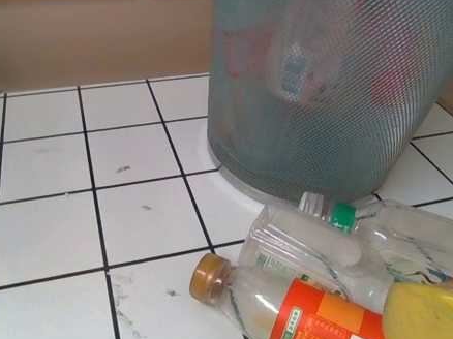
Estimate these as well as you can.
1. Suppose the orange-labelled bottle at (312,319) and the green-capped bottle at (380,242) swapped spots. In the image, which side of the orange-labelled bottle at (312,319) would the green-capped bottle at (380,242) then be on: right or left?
left
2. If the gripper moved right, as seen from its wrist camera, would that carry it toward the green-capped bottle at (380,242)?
yes
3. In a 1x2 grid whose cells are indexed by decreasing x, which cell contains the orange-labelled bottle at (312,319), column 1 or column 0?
column 0
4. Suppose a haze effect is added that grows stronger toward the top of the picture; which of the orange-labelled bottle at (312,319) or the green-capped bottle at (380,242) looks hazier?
the green-capped bottle
